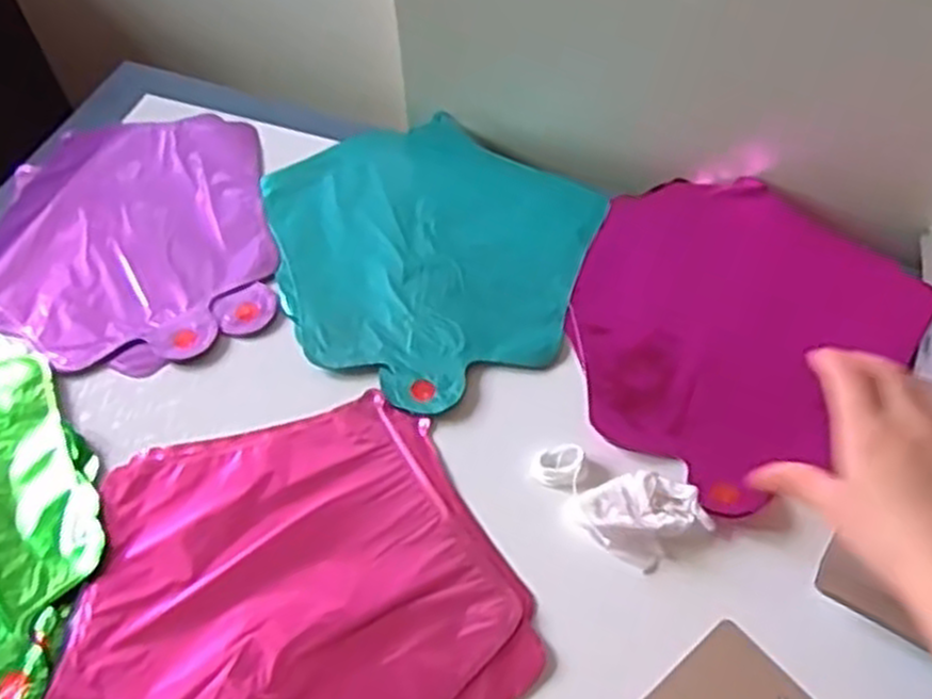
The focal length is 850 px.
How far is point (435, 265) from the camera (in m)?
0.59
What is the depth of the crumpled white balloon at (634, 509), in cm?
47.5
